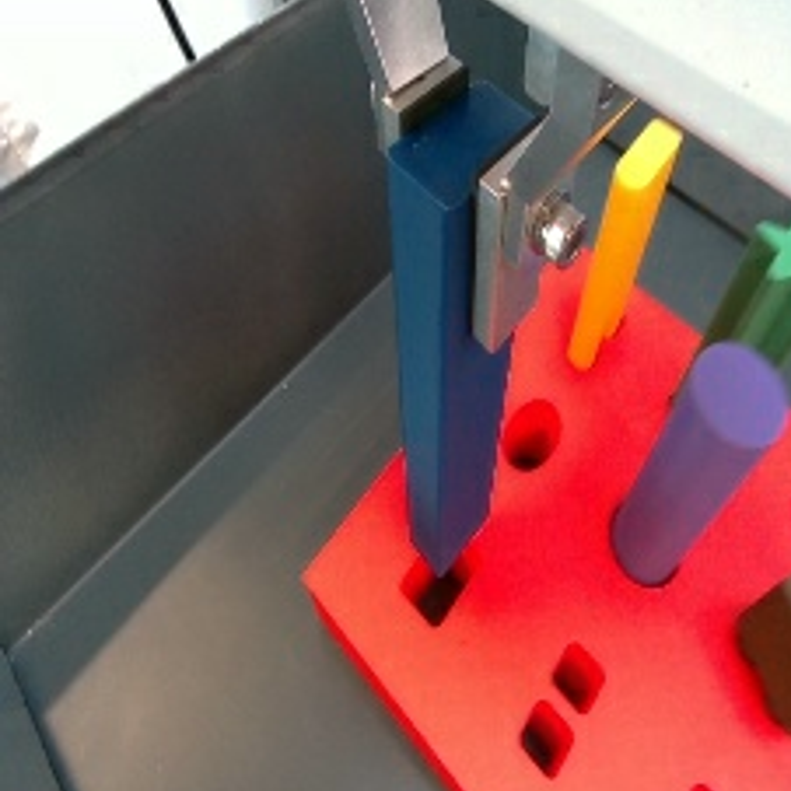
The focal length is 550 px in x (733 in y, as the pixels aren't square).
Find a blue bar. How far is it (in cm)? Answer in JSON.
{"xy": [453, 390], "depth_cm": 16.3}
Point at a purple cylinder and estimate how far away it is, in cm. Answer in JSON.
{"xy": [733, 404], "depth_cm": 18.5}
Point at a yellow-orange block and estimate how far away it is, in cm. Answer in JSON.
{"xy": [642, 173], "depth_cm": 23.2}
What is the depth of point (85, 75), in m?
0.276
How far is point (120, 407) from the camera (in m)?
0.291
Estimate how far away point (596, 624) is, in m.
0.251
